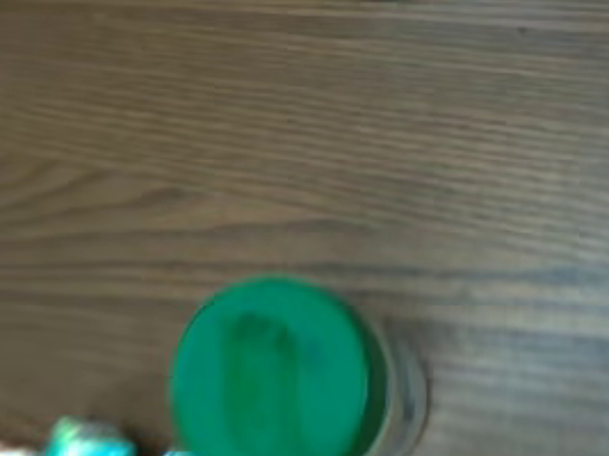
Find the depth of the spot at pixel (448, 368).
The camera is 28 centimetres from the spot at pixel (448, 368).
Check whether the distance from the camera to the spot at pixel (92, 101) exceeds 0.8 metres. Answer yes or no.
No
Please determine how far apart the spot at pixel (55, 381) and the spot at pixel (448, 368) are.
Just about 19 centimetres.
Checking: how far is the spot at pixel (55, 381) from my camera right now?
Roughly 35 centimetres.
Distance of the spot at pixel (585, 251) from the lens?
28 centimetres or so.
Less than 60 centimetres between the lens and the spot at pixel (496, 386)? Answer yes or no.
Yes
